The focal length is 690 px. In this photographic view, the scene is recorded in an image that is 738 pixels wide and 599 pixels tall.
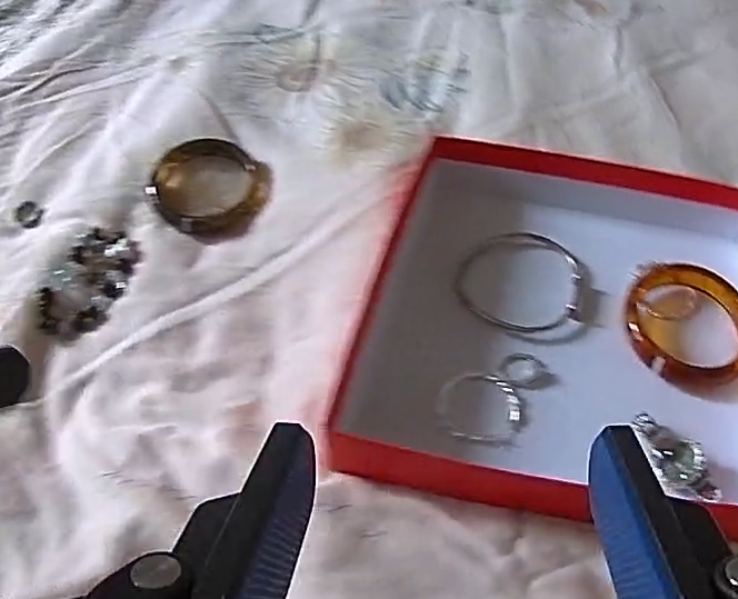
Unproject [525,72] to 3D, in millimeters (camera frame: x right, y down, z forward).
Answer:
(119, -176, 504)

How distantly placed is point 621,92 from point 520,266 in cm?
20.1

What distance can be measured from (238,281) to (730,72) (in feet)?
1.400

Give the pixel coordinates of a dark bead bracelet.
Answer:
[88,283]

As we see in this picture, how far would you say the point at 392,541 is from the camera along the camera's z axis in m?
0.273

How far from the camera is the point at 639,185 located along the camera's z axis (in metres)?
0.378

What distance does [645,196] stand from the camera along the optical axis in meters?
0.381

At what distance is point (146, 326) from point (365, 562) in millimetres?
190

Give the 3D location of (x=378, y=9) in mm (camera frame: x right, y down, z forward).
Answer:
(4, -277, 617)

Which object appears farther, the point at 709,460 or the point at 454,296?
the point at 454,296

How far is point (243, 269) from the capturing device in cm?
40.0

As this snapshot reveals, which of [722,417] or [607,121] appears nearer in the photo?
[722,417]

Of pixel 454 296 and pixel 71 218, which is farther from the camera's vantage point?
pixel 71 218

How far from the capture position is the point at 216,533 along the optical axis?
0.276 feet

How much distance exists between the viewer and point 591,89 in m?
0.484

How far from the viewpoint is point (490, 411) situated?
320 mm

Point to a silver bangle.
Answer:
[521,283]

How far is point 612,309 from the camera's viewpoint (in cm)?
35.5

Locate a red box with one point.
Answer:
(386, 287)

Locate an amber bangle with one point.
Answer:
(694, 328)

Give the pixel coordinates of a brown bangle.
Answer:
[208, 189]

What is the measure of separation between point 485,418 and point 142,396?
17.5 cm
